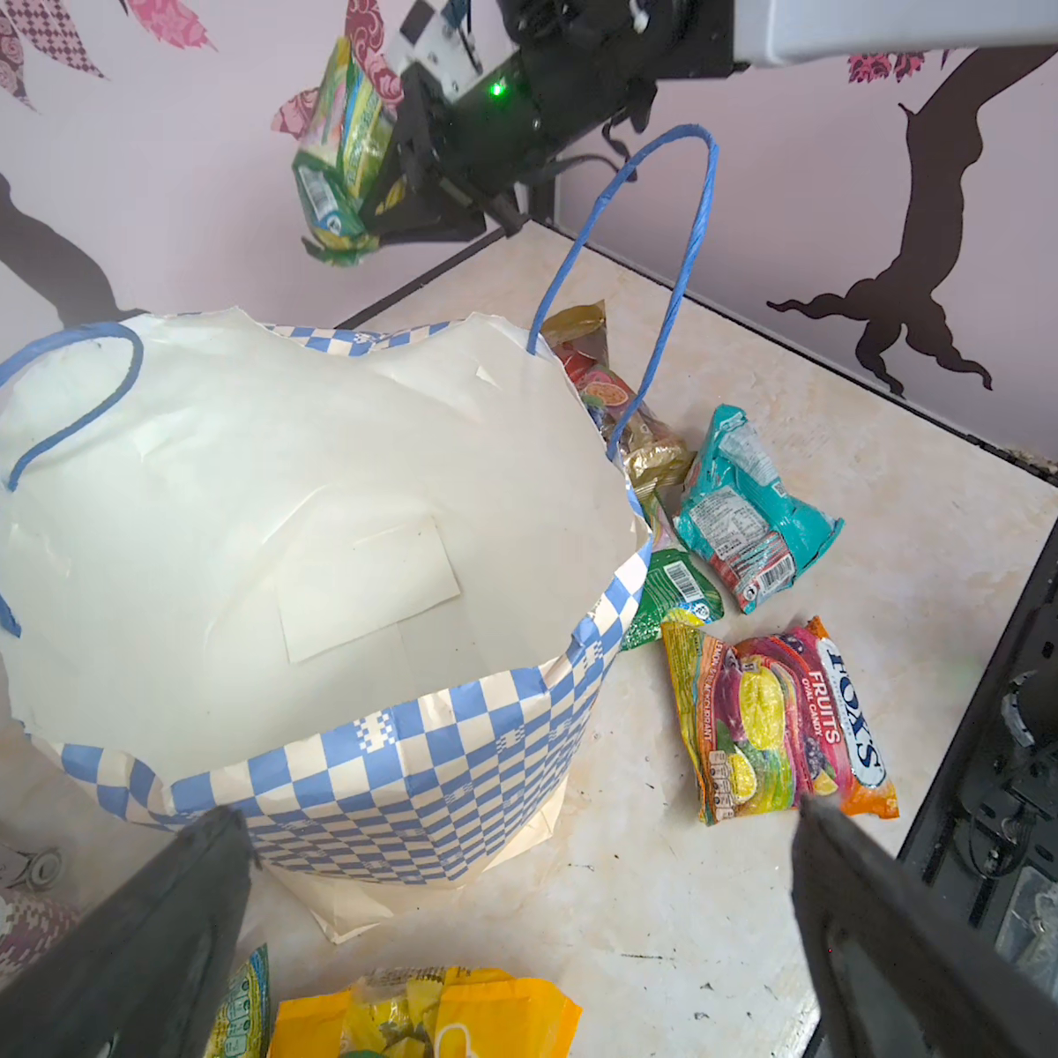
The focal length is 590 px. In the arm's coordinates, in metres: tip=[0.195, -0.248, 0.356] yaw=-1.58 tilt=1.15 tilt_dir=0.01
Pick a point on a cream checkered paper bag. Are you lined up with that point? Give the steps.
Cream checkered paper bag: pixel (311, 582)
Spot straight below the gripper: (529, 973)
Error right in the image: about -0.153 m
Error up in the image: about 0.212 m
Image right, in the arm's axes = (cos(yaw), sin(yaw)) = (cos(-1.58), sin(-1.58)) = (-0.009, -1.000)
Image up, in the arm's axes = (-sin(yaw), cos(yaw)) = (1.000, -0.009)
Move = error right * image right + error up * image up = -0.153 * (-0.009, -1.000) + 0.212 * (1.000, -0.009) = (0.213, 0.151) m
New position = tip + move = (0.195, -0.248) + (0.213, 0.151) = (0.408, -0.097) m
Distance to move = sqrt(0.213^2 + 0.151^2) = 0.261 m
Lined up (within 0.02 m)? 0.261 >= 0.02, so no
